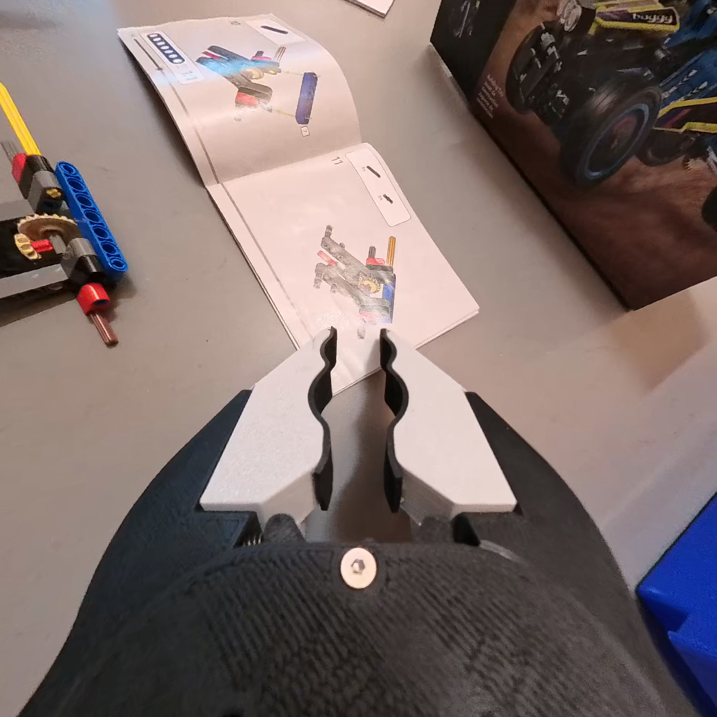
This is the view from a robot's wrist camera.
Input: Please verify whether the lens is less than 40 cm from point x=271, y=150. Yes or no?
Output: Yes
Input: For my depth test, please say which of point x=682, y=629 and point x=638, y=459 is the farther object.
Output: point x=638, y=459
Input: Depth estimate for point x=552, y=212, please. Measure in cm. Number only.
Output: 21.2
Input: Quick one: depth of point x=218, y=355? Measure in cm. Number only.
Output: 14.4
Input: Say the depth of point x=193, y=279. Measure in cm. Number only.
Output: 15.2
